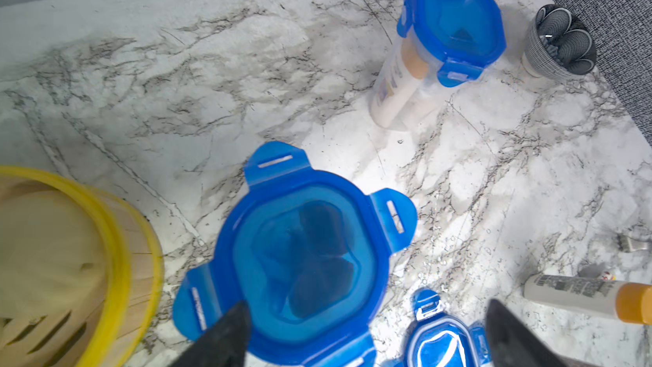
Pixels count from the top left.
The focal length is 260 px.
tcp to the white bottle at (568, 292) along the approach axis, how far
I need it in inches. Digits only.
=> 4.9
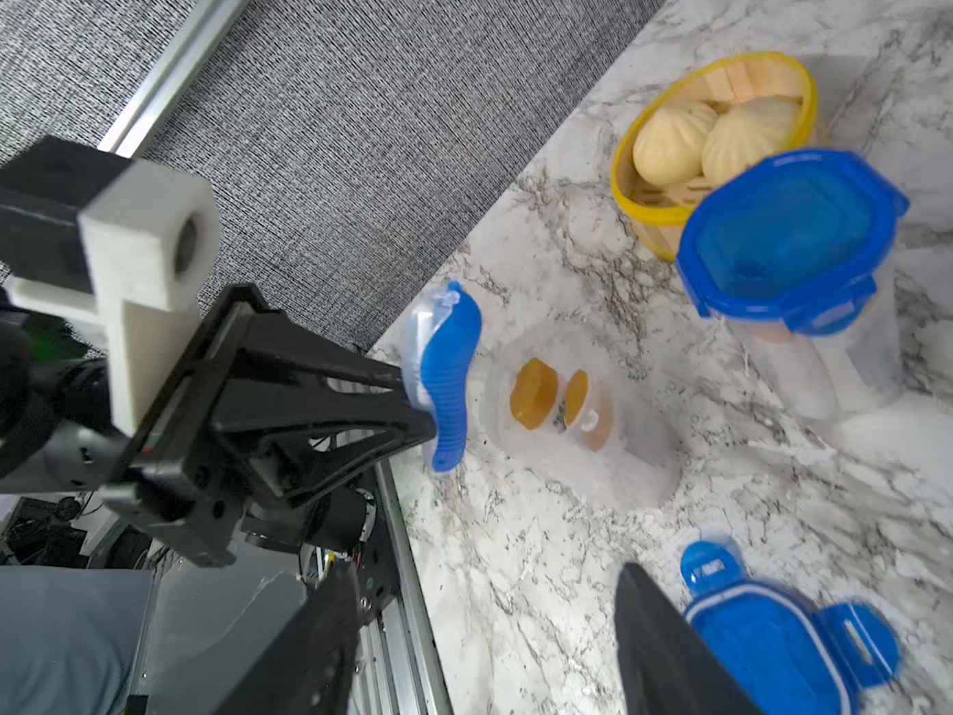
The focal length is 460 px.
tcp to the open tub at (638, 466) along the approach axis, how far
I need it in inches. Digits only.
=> 6.5
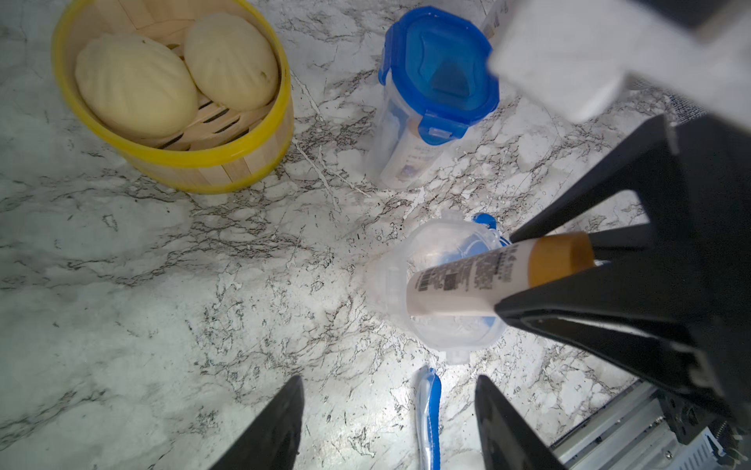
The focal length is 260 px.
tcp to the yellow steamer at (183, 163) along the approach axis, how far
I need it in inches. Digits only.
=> 5.6
